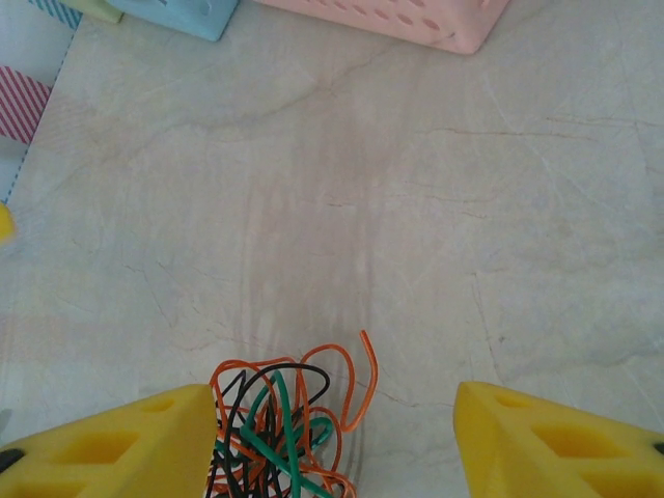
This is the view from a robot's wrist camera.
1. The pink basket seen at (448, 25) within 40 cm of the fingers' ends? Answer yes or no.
Yes
